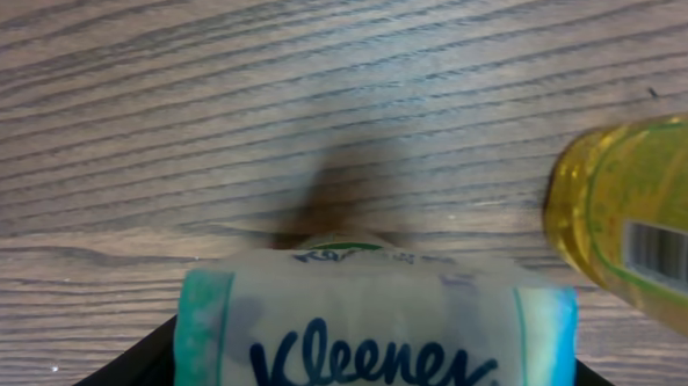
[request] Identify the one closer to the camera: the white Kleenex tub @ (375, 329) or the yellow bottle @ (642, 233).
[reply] the white Kleenex tub
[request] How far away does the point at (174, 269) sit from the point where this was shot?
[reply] approximately 16.1cm
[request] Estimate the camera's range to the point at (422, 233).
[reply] approximately 15.6cm
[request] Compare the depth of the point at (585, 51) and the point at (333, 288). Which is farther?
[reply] the point at (585, 51)
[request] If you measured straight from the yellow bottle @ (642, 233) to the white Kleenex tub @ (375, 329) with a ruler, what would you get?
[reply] approximately 9.2cm
